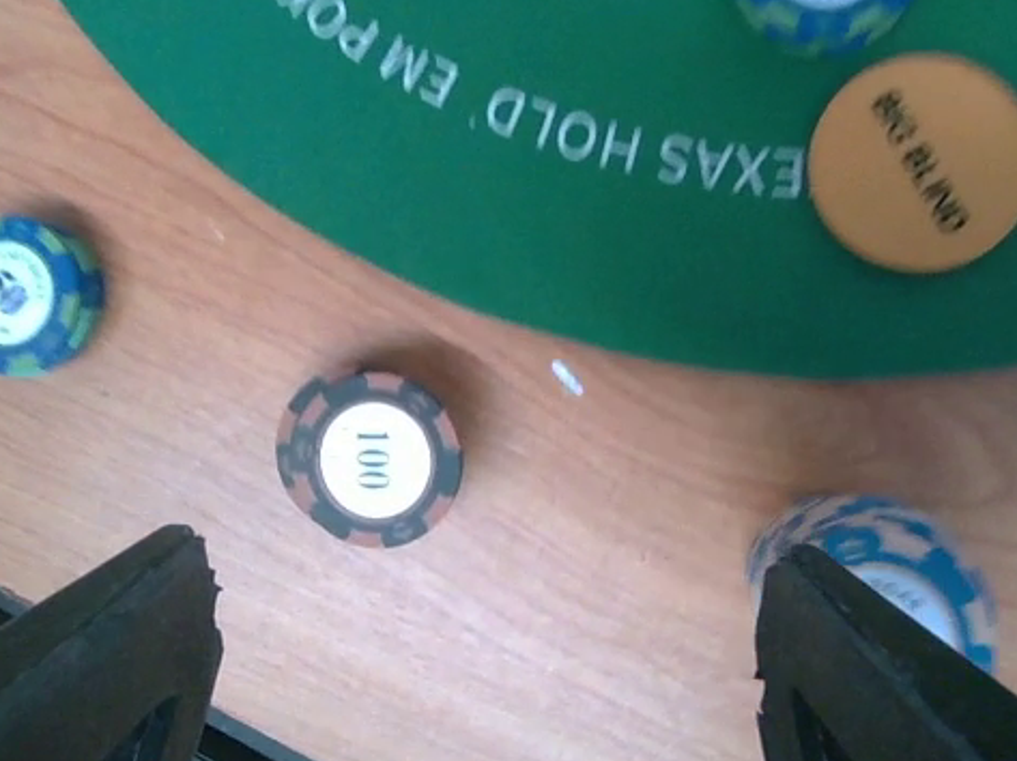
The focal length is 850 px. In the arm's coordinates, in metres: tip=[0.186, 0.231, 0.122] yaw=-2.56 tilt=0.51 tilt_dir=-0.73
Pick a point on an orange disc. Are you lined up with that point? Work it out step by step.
Orange disc: pixel (925, 145)
Going straight down, the gripper lands at: (561, 449)
Offset right in the image ≈ 0.082 m
Offset up in the image ≈ 0.072 m
Image right, in the arm's axes = (cos(yaw), sin(yaw)) = (cos(-2.56), sin(-2.56)) = (-0.836, -0.549)
Image up, in the arm's axes = (-sin(yaw), cos(yaw)) = (0.549, -0.836)
Move = offset right · image right + offset up · image up = 0.082 · (-0.836, -0.549) + 0.072 · (0.549, -0.836) = (-0.029, -0.105) m
New position = tip + move = (0.186, 0.231) + (-0.029, -0.105) = (0.157, 0.126) m
Distance to move = √((-0.029)² + (-0.105)²) = 0.109 m
Lined up (within 0.02 m)? 0.109 ≥ 0.02, so no
